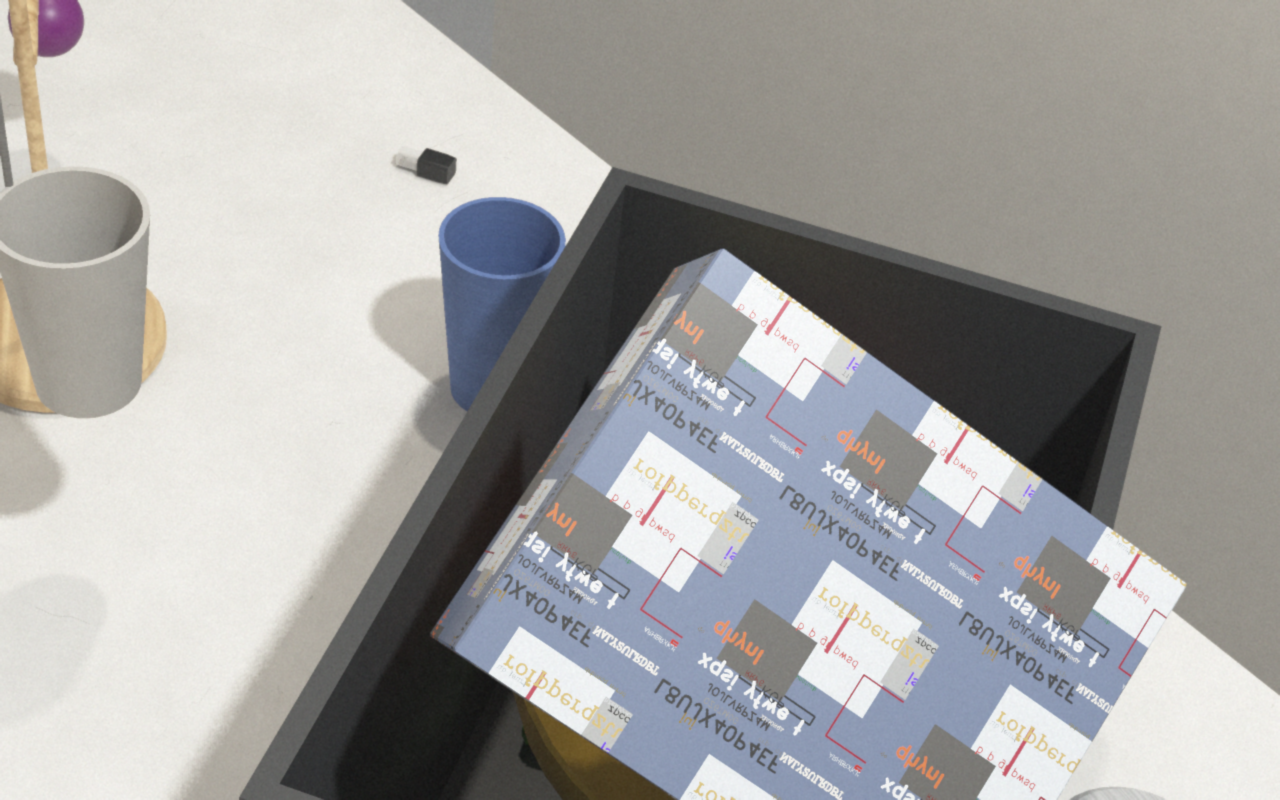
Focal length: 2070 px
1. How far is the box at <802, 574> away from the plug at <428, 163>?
They're about 65cm apart.
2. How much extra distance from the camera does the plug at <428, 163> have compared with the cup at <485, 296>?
Just about 21cm.
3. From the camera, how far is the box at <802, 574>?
It's about 70cm away.
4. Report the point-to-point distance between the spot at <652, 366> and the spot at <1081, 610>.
Looks like 17cm.
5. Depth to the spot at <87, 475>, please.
Close to 109cm.
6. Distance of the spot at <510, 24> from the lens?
Looks like 196cm.
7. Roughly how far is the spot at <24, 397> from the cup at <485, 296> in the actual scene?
They're about 26cm apart.
